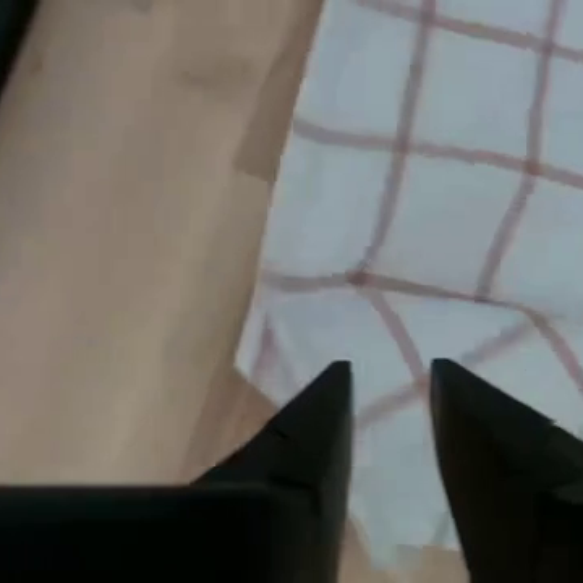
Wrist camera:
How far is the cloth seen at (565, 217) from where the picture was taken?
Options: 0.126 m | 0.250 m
0.250 m

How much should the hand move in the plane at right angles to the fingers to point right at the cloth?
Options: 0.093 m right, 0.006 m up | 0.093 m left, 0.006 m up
0.093 m right, 0.006 m up

